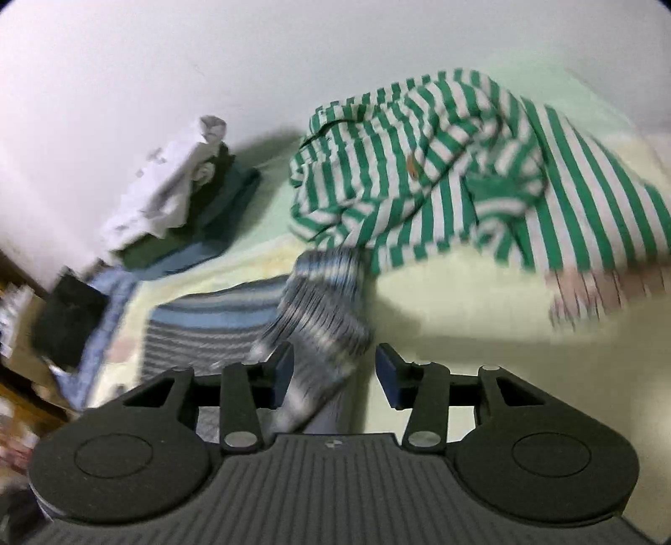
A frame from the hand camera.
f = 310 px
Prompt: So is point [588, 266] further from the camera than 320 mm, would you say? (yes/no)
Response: No.

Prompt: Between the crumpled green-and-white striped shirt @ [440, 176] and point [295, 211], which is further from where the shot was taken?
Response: Between the crumpled green-and-white striped shirt @ [440, 176] and point [295, 211], the one that lies farther from the camera is point [295, 211].

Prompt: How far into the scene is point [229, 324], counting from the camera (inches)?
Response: The distance from the camera to point [229, 324] is 11.1 in.

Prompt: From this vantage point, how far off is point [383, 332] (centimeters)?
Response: Along the camera's viewing axis, point [383, 332] is 20.5 cm out.

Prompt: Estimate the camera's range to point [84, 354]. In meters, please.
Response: Along the camera's viewing axis, point [84, 354] is 0.551 m out.

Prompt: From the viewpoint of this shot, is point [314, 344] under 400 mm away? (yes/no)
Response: Yes.

